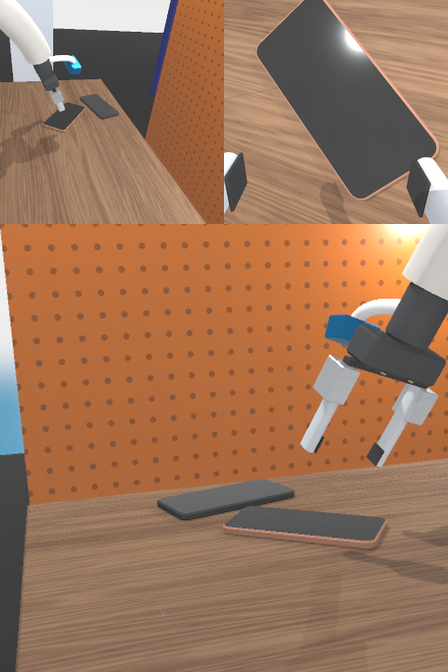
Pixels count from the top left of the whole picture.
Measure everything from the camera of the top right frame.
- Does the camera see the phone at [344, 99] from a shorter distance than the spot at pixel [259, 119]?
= yes
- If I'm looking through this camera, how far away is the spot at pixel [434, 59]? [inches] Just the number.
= 6.6
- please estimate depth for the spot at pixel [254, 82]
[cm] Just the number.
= 20.8
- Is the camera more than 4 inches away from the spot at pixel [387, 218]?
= yes
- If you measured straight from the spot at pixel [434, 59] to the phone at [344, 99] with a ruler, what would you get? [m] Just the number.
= 0.070
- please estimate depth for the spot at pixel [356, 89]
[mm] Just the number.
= 175
